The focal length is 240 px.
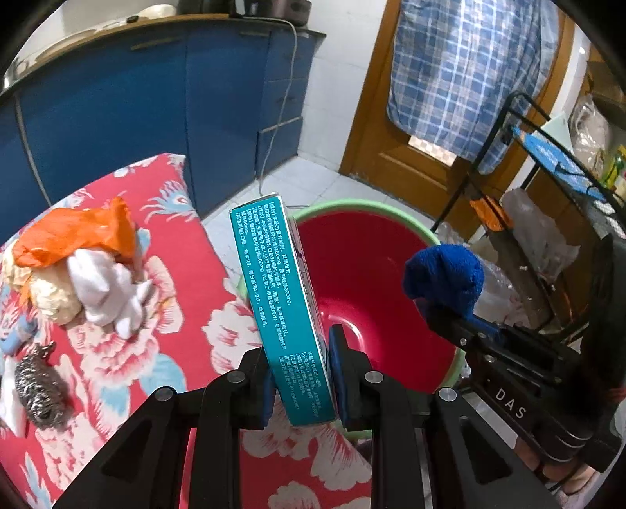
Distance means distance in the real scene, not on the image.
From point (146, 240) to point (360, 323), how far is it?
0.39 meters

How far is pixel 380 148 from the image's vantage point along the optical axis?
1.11 meters

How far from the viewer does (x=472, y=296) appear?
114 millimetres

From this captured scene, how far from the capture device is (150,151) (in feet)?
1.71

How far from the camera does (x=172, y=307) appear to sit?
153mm

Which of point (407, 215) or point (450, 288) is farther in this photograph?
point (407, 215)

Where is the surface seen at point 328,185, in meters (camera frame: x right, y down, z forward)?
(0.110, -0.447, 1.248)

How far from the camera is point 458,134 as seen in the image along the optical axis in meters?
0.82

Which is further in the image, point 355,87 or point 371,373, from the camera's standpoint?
point 355,87

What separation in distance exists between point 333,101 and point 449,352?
1.26 meters

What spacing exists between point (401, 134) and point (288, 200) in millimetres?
668

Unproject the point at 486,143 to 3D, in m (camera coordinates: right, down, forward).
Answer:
(0.405, -0.280, 0.380)

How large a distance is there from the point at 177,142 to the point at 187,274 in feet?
2.14

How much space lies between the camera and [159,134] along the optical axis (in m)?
0.52

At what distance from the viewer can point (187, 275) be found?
172 mm

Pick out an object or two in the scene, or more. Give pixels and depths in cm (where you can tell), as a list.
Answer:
- orange bag (74,234)
- steel scourer (37,387)
- cloth (444,278): 12.2 cm
- teal medicine box (280,305): 8.4 cm
- red floral tablecloth (187,336): 14.4 cm

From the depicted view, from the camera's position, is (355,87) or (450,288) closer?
(450,288)

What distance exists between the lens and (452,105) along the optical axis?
751 millimetres
